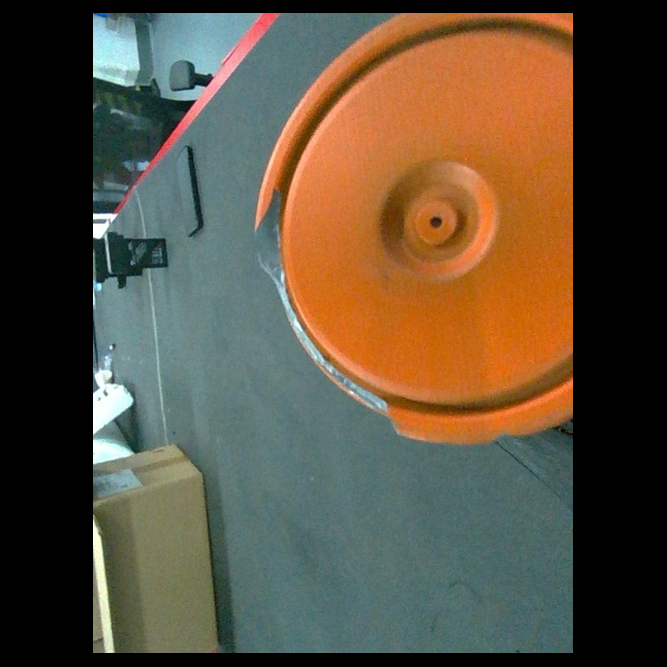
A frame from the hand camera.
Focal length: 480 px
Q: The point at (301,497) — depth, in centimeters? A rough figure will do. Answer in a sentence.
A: The camera is separated from the point at (301,497) by 71 cm.
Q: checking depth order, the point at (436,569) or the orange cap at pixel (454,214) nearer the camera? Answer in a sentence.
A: In this photo, of the point at (436,569) and the orange cap at pixel (454,214), the one closer to the camera is the orange cap at pixel (454,214).
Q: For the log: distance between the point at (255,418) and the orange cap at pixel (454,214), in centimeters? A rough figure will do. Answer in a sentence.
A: Between the point at (255,418) and the orange cap at pixel (454,214), the distance is 79 cm.
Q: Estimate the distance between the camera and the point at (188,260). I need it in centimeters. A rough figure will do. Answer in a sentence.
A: The point at (188,260) sits 107 cm from the camera.
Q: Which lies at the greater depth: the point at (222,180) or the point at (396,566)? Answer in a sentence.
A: Between the point at (222,180) and the point at (396,566), the object deeper in the scene is the point at (222,180).
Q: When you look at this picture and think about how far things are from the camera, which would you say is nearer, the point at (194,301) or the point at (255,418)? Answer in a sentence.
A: When the point at (194,301) and the point at (255,418) are compared by distance to the camera, the closer is the point at (255,418).
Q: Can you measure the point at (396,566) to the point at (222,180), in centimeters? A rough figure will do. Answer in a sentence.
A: A string stretched from the point at (396,566) to the point at (222,180) would measure 67 cm.
